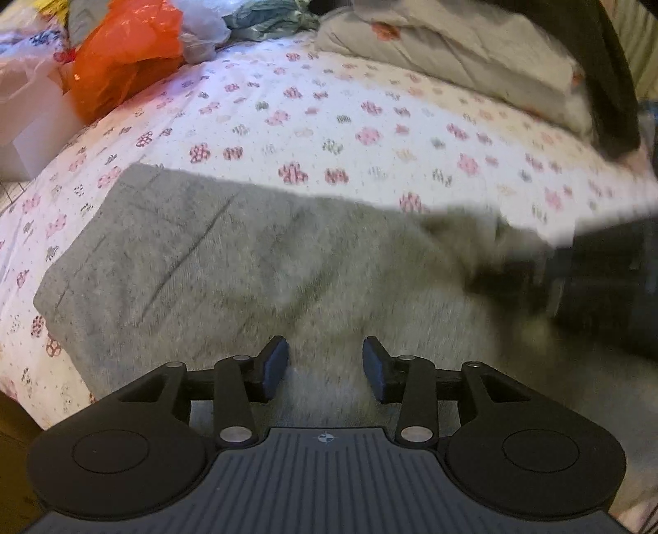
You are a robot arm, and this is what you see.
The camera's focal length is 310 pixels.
[request] Distance, the surface at (300,400) to the surface at (225,275)? Roughly is fine.
[reply] Roughly 77 mm in a straight line.
[request] Guess how far the surface at (481,174) is from the lens. Roughly is fine.
[reply] The surface at (481,174) sits about 279 mm away.
[request] The surface at (308,53) and the surface at (481,174): distance? Roughly is fine.
[reply] Roughly 426 mm in a straight line.
[request] Which object lies further away from the lens, the surface at (225,275) or the surface at (453,392)?
[reply] The farther one is the surface at (225,275).
[request] How do the surface at (308,53) and the surface at (300,400) compare, which is closer to the camera?
[reply] The surface at (300,400) is closer to the camera.
[request] Compute the depth of the surface at (322,262) in camera coordinates. Roughly is fine.
[reply] The camera is 171 mm from the surface at (322,262).
[request] Find the real distance, not the image one, between the surface at (453,392) and the surface at (381,247). Roughly is fine.
[reply] They're about 103 mm apart.
[request] depth of the surface at (381,247)
Roughly is fine.
[reply] Maybe 178 mm.
